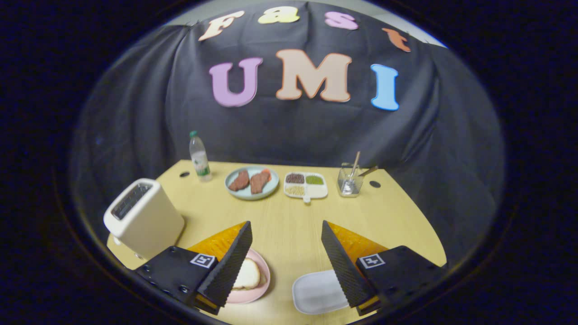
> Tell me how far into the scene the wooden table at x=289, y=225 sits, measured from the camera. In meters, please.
0.380 metres
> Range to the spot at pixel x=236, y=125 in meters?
0.691 metres
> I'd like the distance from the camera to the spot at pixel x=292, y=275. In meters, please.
0.232 metres
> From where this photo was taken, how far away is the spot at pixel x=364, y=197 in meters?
0.516 metres
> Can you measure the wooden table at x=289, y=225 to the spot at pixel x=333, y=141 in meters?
0.524 metres
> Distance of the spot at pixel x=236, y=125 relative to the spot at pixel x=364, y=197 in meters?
0.704 metres
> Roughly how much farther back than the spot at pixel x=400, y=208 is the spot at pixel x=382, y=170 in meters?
0.313 metres
